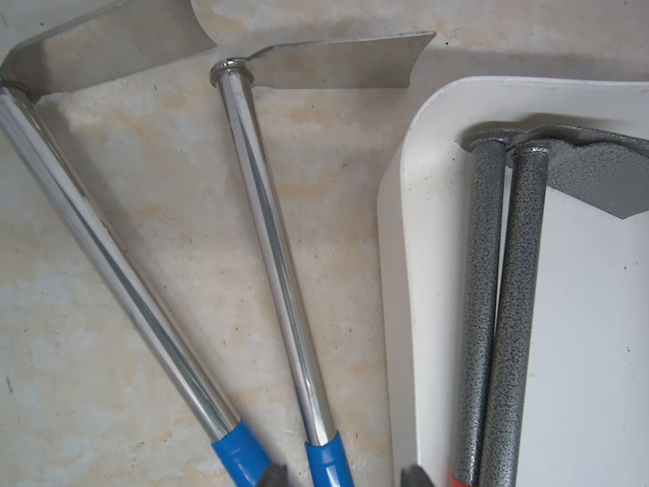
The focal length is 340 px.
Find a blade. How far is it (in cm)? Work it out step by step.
Pixel: (146, 31)
Endpoints: (23, 84), (193, 11)
Apparent size = √((193 − 23)² + (84 − 11)²) = 185 px
True size ≈ 11.0 cm
Distance = focal length × true size / apparent size = 340 × 11.0 / 185 = 20.2 cm
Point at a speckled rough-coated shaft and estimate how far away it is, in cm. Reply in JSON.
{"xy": [526, 203], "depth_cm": 22.9}
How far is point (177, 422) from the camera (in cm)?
23.3
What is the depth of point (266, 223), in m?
0.22
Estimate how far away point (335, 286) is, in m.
0.25
